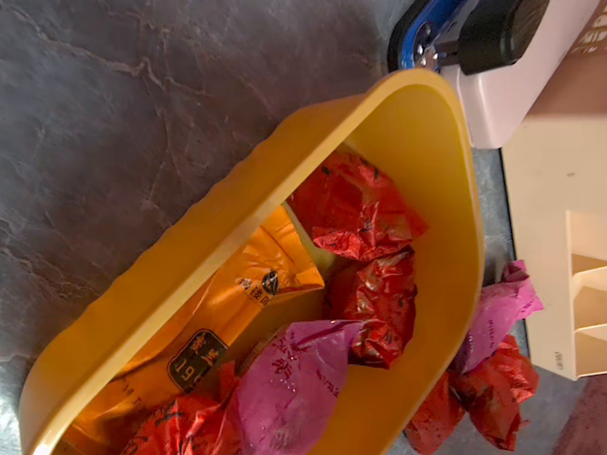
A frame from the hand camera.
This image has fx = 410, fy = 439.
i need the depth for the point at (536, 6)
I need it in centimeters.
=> approximately 26.1 cm
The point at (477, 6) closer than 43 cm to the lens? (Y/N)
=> Y
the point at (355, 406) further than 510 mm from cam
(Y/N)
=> N
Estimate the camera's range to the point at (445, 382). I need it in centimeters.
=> approximately 37.0 cm
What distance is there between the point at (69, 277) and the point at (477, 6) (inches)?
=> approximately 9.7 in
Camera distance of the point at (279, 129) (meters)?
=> approximately 0.205 m
